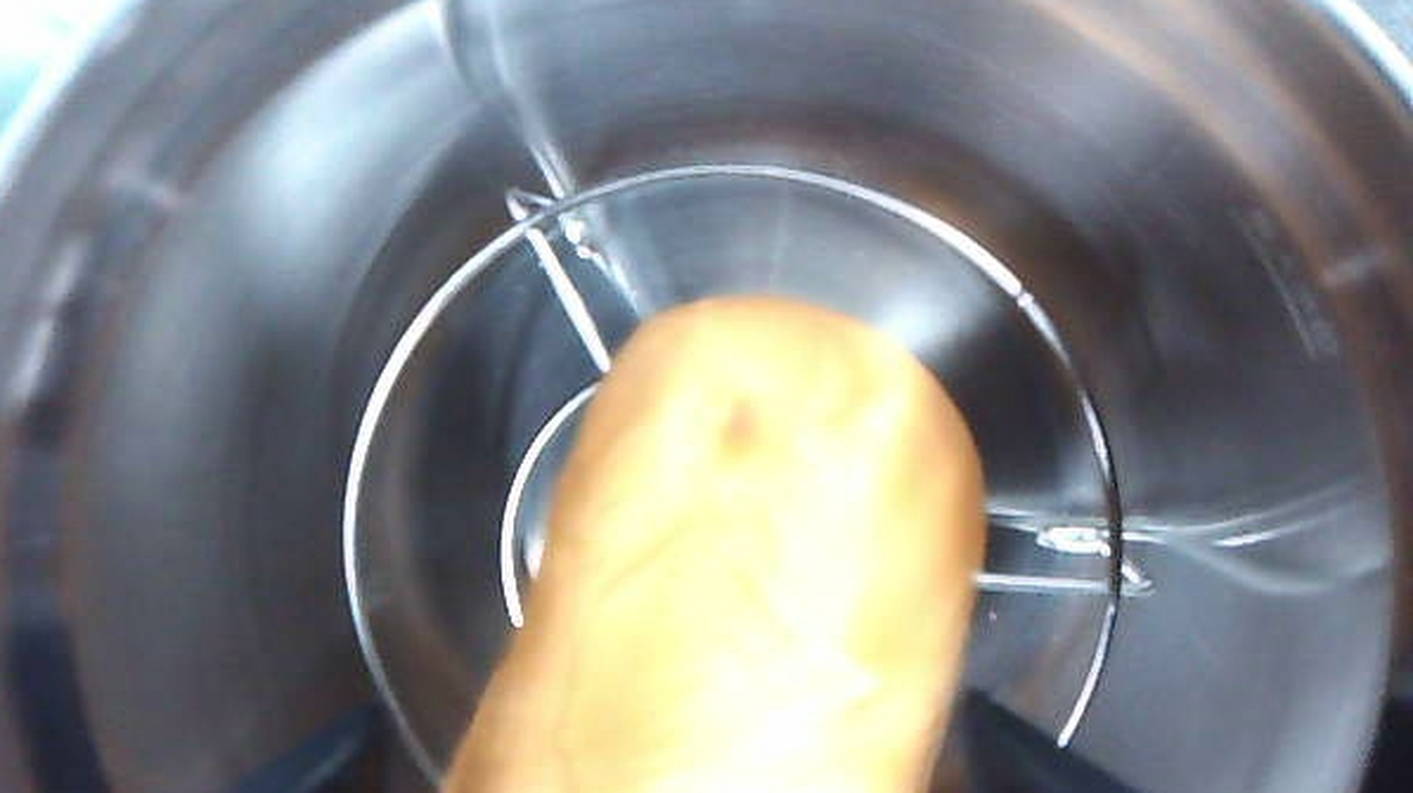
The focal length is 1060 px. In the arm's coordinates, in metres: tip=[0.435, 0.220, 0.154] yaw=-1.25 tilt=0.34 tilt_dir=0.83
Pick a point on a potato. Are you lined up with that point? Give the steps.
Potato: at (715, 671)
Where the gripper would land: (683, 736)
Offset right in the image ≈ 0.005 m
Offset up in the image ≈ 0.013 m
Image right, in the arm's axes = (cos(yaw), sin(yaw)) = (cos(-1.25), sin(-1.25)) = (0.315, -0.949)
Image up, in the arm's axes = (-sin(yaw), cos(yaw)) = (0.949, 0.315)
Move = offset right × image right + offset up × image up = 0.005 × (0.315, -0.949) + 0.013 × (0.949, 0.315) = (0.014, -0.001) m
Target = tip + move = (0.435, 0.220) + (0.014, -0.001) = (0.449, 0.219) m
Length of the move = √(0.014² + (-0.001)²) = 0.014 m
Lined up (within 0.02 m)? 0.014 < 0.02, so yes
